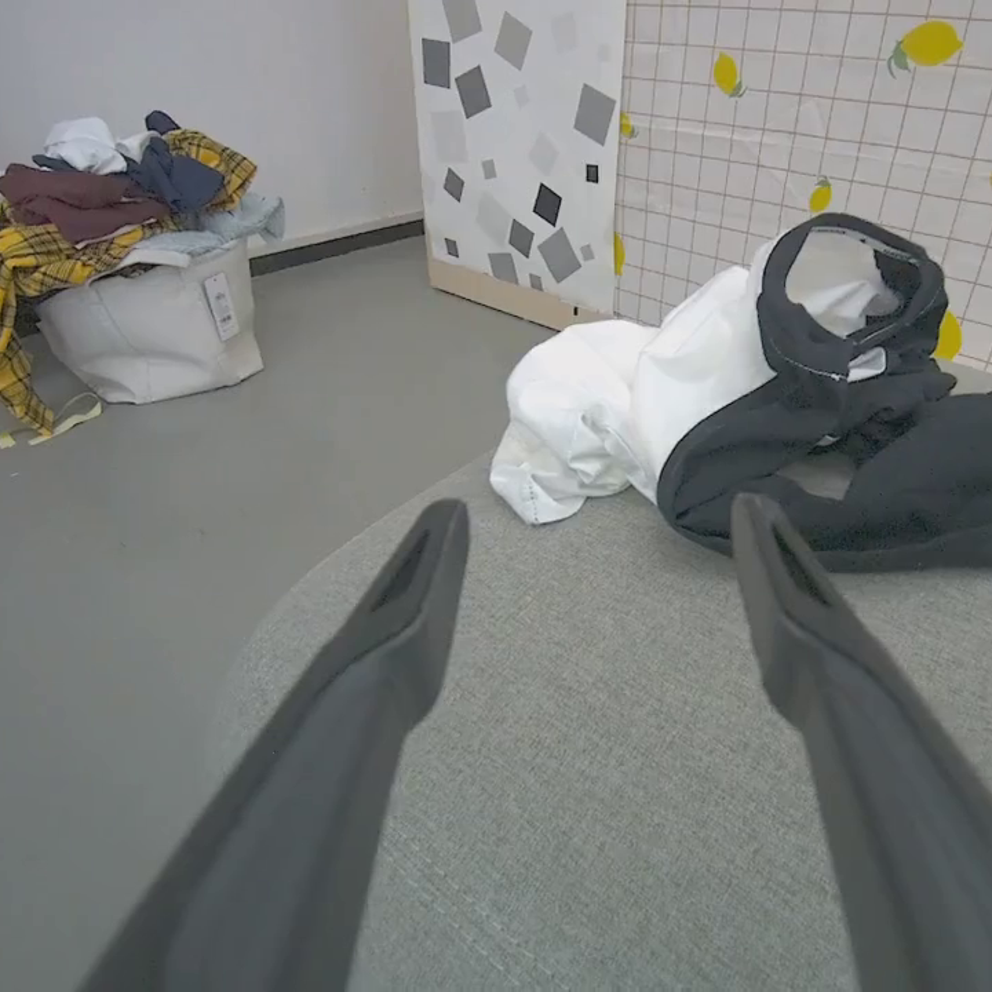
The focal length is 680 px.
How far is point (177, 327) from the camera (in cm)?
115.8
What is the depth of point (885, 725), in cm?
8.3
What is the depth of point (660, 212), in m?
1.195
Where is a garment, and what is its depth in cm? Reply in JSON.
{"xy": [83, 201], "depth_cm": 99.7}
